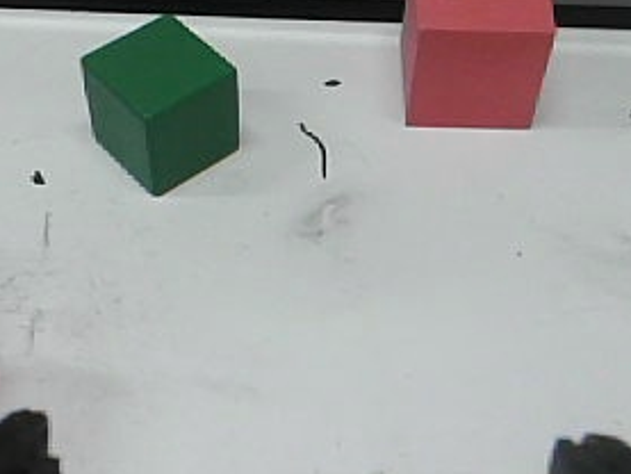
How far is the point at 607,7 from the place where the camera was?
55.4 centimetres

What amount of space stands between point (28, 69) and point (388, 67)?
17.1 centimetres

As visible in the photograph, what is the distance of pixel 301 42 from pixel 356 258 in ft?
0.441

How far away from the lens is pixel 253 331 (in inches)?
17.50

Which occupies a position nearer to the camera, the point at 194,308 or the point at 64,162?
the point at 194,308

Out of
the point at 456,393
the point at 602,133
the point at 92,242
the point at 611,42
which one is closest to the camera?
the point at 456,393

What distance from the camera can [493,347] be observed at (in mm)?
444

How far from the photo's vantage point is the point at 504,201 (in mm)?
491

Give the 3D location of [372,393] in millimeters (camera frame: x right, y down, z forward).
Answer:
(22, 60, 429)

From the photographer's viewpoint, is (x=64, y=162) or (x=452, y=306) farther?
(x=64, y=162)

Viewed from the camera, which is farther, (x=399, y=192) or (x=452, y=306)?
(x=399, y=192)

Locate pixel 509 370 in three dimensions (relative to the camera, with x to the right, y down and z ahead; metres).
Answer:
(0.076, 0.052, 0.438)

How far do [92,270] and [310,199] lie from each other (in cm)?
9.9

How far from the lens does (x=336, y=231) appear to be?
0.478 m

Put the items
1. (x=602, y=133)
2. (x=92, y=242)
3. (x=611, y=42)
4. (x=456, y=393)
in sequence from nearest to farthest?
(x=456, y=393) < (x=92, y=242) < (x=602, y=133) < (x=611, y=42)

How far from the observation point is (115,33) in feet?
1.804

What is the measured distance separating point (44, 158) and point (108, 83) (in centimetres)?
5.9

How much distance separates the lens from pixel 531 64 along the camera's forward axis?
485 mm

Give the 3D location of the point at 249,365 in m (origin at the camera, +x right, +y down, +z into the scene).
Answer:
(-0.026, 0.050, 0.435)

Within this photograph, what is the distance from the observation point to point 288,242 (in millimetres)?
473

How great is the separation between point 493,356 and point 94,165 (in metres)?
0.194

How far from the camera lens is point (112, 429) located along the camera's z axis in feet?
1.361

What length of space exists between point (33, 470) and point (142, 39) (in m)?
0.388
